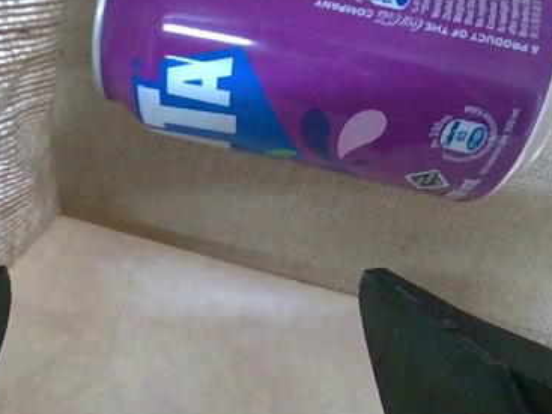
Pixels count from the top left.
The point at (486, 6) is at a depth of 14.5 centimetres.
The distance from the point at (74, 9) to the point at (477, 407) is 17.4 centimetres.
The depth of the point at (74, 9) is 19.7 centimetres.
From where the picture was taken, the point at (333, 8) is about 14.0 centimetres away.
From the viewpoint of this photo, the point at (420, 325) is 11.6 centimetres away.
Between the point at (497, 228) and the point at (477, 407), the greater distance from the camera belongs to the point at (497, 228).
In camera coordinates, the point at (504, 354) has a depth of 9.5 centimetres.
